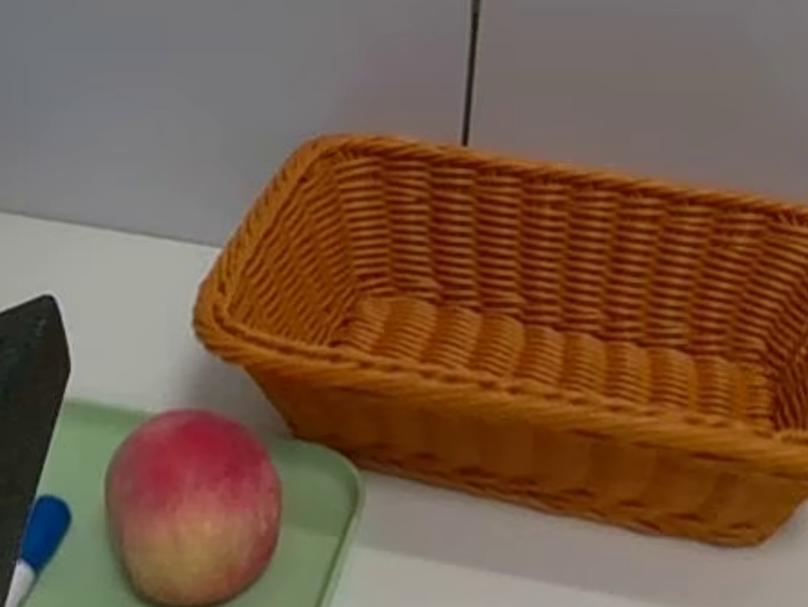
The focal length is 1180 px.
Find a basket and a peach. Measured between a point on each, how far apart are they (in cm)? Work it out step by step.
Basket: at (580, 343), depth ≈ 62.4 cm
Peach: at (192, 479), depth ≈ 44.2 cm
Offset in the image plane ≈ 18.1 cm
Depth offset = 62.4 - 44.2 = 18.2 cm
Straight-line distance = √(offset in the image plane² + depth offset²) = √(18.1² + 18.2²) = 25.7 cm
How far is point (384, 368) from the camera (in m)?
0.469
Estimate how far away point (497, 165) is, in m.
0.601
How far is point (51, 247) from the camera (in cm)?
69.0
